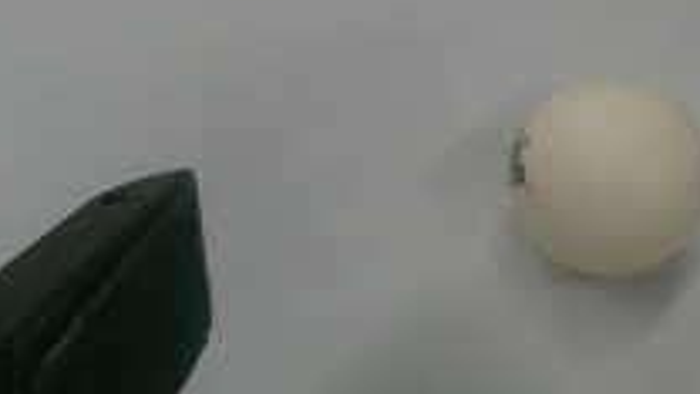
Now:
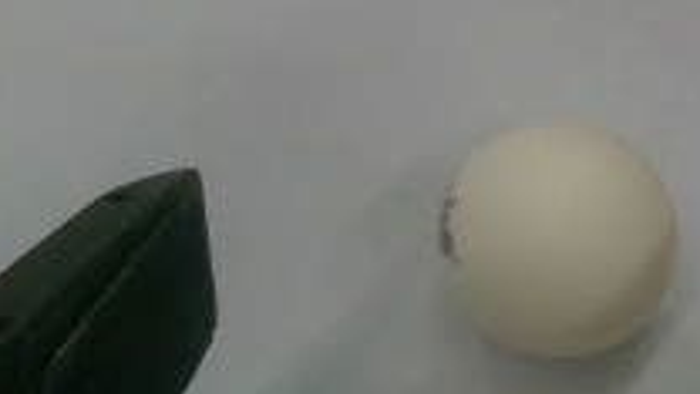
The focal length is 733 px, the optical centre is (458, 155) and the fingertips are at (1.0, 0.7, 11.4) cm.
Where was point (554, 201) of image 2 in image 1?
[611, 139]
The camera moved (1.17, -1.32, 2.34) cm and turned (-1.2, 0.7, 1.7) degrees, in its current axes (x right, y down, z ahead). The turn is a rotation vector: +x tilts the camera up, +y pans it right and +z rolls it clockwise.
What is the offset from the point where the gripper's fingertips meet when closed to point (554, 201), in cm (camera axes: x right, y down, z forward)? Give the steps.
In image 1: (611, 139)
Lens distortion: small
Without the rotation = (611, 139) rotated by (1.2, -0.7, -1.7) degrees = (601, 119)
Disparity in y = 119 - 201 = -82 px
Pixels from centre = 119 - 155 = -36 px
Depth = (focal length × move down - pixels from centre × move ahead) / disparity = (733 × (-1.32) - (-36) × 2.34) / (-82) = (-967.56 - (-84.24)) / (-82) = -883.32 / (-82) = 10.8 cm
Right of the camera = (x - centre x) × depth / focal length = (554 - 458) × 10.8 / 733 = 1.4 cm
Down from the camera = (y - centre y) × depth / focal length = (201 - 155) × 10.8 / 733 = 0.7 cm
Offset = (right, down, depth) - fingertips = (1.4, 0.7, 10.8) - (1.0, 0.7, 11.4) = (0.4, 0.0, -0.6) cm
Would closing now pinch that exact spot? yes
